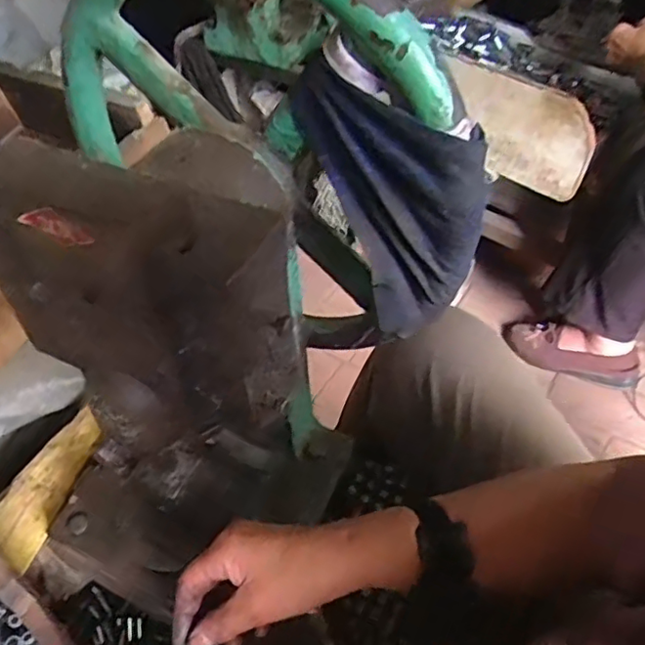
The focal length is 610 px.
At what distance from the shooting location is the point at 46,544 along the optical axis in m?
0.580

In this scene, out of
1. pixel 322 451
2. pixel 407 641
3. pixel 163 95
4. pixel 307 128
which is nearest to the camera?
pixel 307 128

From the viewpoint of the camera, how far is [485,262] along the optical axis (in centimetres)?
125.5

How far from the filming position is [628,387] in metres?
1.122

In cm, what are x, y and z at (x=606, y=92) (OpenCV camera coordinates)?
(49.0, -39.8, 106.5)

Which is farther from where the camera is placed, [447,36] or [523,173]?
[447,36]

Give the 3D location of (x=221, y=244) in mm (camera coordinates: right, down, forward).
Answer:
(-53, -41, 317)

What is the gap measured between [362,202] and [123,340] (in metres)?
0.183

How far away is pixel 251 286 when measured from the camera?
1.082 ft

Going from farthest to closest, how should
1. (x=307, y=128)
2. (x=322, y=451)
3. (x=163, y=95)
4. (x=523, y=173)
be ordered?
(x=523, y=173) → (x=322, y=451) → (x=163, y=95) → (x=307, y=128)

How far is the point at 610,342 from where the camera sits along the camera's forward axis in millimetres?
1104

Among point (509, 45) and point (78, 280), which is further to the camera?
point (509, 45)

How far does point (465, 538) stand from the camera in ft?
1.393

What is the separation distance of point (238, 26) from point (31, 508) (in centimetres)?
87.4

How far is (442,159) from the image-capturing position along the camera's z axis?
0.369m

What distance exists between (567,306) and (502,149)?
31.1cm

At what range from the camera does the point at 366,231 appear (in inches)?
17.09

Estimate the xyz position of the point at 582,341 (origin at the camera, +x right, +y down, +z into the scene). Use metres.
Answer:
(0.480, 0.035, 1.129)

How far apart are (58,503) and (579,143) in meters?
0.817

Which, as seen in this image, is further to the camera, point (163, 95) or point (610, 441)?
point (610, 441)

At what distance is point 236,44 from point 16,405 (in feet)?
2.532

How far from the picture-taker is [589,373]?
114.4 centimetres

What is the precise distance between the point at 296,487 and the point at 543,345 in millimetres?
753
